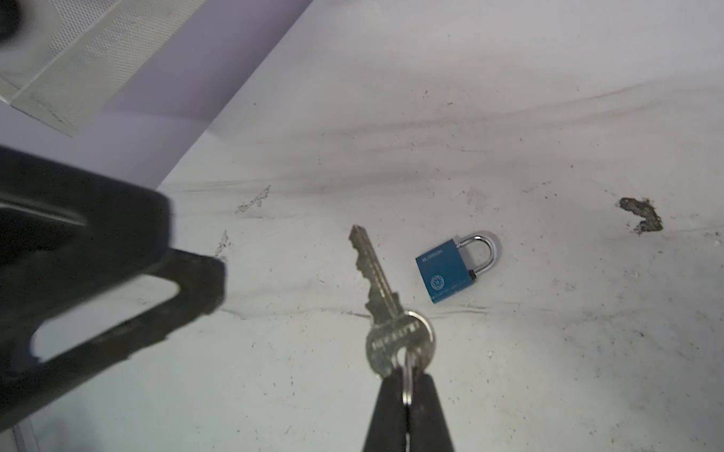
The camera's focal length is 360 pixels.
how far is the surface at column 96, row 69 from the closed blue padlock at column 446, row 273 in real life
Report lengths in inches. 14 in or so.
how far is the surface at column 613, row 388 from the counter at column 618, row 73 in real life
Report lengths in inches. 10 in or so.
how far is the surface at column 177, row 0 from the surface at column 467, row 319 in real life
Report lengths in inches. 16 in or so.
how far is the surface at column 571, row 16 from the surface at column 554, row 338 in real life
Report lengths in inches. 12 in or so.
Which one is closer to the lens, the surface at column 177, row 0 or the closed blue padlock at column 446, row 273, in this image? Should be the closed blue padlock at column 446, row 273.
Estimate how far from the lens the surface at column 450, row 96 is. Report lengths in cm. Roughly 36 cm.
